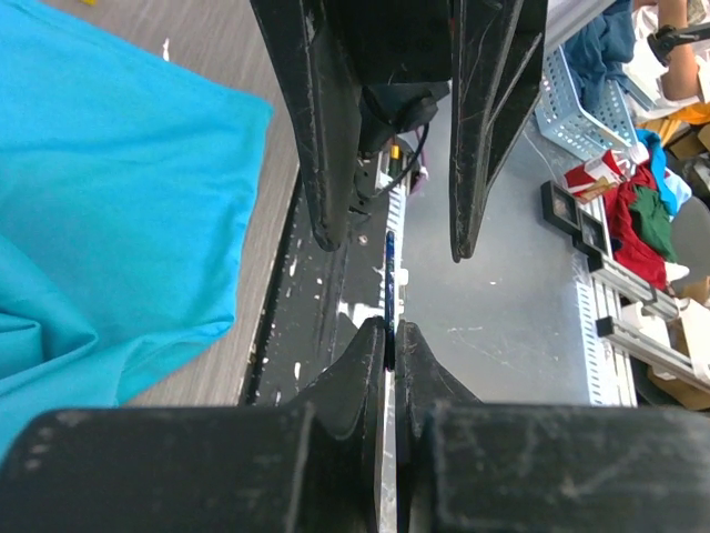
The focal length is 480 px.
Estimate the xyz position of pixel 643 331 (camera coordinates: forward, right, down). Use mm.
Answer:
(774, 493, 111)

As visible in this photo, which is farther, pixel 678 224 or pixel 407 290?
pixel 678 224

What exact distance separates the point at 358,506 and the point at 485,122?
10.6cm

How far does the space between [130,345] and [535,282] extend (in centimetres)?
52.8

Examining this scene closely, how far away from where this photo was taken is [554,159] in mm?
827

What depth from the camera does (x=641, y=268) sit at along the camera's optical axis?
1.01 metres

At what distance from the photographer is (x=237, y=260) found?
0.41 metres

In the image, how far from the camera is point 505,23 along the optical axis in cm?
12.3

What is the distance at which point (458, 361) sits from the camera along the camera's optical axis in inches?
20.42

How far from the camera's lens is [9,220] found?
337mm

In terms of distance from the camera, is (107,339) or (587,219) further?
(587,219)

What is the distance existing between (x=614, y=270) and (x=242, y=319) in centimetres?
62.2

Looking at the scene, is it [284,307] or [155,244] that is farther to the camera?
[284,307]

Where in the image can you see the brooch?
(389,277)

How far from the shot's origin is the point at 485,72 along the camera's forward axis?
0.418 feet

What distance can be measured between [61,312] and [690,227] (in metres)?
1.48

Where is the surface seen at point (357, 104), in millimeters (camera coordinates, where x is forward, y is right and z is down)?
(185, 1, -62)

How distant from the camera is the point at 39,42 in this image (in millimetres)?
396
